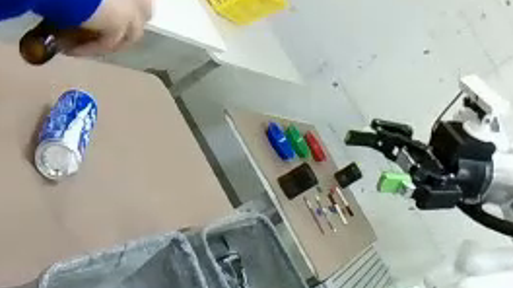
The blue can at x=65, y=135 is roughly 2 in across.
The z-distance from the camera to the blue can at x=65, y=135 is 29 in.
